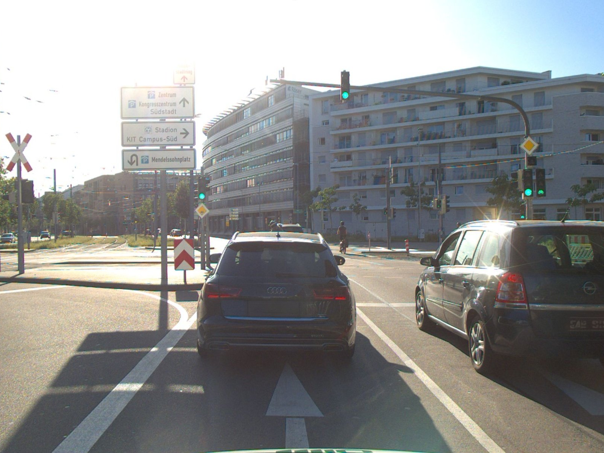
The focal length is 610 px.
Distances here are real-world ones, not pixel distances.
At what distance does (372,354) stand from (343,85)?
12.3 m

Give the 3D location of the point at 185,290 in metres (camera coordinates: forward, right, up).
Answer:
(14.83, -2.84, -1.50)

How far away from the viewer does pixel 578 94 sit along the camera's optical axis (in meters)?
74.9

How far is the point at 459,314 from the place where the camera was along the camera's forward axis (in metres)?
7.45

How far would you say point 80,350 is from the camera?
7.68 meters

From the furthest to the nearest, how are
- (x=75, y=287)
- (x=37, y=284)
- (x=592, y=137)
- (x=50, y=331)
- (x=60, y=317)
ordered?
(x=592, y=137) > (x=37, y=284) > (x=75, y=287) > (x=60, y=317) > (x=50, y=331)

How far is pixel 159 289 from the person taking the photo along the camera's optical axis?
14.8 meters

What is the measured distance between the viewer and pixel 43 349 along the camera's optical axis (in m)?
7.90

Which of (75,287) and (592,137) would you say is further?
(592,137)

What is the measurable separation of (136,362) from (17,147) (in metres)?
15.7

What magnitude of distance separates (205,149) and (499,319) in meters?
11.6

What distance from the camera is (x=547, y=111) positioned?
76833 mm

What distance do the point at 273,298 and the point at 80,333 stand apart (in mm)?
4175

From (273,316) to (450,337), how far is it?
350cm

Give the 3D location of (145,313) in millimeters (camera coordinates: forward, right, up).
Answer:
(10693, -2764, -1456)

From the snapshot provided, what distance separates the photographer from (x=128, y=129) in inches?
643

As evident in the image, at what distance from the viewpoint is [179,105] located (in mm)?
16367

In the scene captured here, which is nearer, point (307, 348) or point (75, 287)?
point (307, 348)

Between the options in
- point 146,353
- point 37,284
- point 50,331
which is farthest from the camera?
point 37,284

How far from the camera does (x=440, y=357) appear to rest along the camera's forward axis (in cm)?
736

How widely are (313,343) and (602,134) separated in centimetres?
8078

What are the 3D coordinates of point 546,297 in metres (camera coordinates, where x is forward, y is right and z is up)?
(5.60, 2.23, -0.62)

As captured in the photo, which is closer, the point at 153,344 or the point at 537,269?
the point at 537,269
